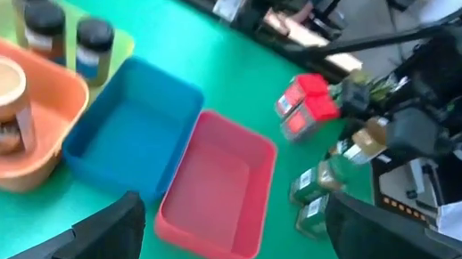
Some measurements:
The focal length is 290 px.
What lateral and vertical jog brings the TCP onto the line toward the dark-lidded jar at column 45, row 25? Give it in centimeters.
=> 20.1 cm to the left; 8.6 cm up
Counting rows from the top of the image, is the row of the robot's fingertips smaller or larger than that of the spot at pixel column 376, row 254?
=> smaller
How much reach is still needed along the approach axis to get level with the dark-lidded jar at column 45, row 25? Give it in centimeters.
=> 27.0 cm
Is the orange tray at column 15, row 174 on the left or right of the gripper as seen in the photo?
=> left
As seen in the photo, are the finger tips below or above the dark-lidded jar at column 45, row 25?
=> below
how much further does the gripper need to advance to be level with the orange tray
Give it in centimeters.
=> 15.2 cm
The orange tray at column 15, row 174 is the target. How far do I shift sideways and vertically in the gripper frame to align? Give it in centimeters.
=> 19.3 cm to the left; 5.3 cm down
